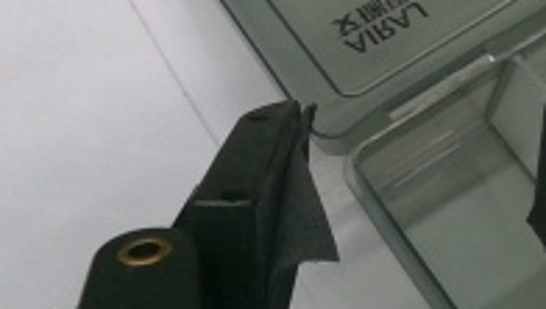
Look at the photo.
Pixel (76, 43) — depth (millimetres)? Approx. 210 mm
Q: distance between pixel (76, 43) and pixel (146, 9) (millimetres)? Approx. 25 mm
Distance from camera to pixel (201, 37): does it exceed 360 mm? Nope
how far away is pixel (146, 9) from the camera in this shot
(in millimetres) Approx. 210 mm
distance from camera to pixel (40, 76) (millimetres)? Approx. 208 mm
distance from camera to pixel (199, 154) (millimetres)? Approx. 190 mm
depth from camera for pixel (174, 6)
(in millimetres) Approx. 209 mm
